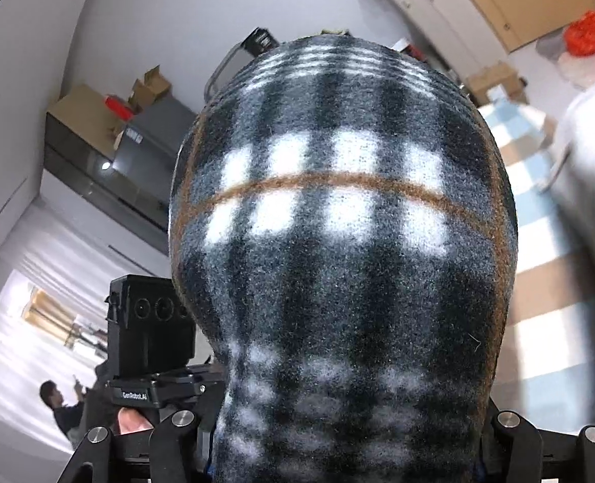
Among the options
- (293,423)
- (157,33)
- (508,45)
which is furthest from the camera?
(157,33)

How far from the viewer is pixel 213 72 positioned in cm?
187.1

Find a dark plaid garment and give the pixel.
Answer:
(343, 276)

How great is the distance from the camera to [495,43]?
0.986m

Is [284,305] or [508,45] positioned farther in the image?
[508,45]

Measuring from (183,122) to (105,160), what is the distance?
709mm

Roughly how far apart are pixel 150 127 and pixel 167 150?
0.232 m

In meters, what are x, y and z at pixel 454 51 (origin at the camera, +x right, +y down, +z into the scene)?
(0.640, -0.861, 1.086)

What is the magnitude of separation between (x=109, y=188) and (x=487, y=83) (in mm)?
2678

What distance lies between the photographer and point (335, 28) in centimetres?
150.8

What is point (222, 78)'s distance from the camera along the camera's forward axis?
1806mm

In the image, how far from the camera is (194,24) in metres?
1.635

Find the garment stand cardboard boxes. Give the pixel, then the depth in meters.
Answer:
(98, 110), 2.104 meters

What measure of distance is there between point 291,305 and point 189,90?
237.5cm

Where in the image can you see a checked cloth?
(538, 245)

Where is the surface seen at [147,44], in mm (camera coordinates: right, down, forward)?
(-1133, -1418, 1773)

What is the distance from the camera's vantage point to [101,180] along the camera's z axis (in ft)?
7.415

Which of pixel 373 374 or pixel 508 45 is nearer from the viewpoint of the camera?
pixel 373 374

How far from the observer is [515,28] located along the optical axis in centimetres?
116.1

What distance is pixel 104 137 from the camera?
6.858 ft
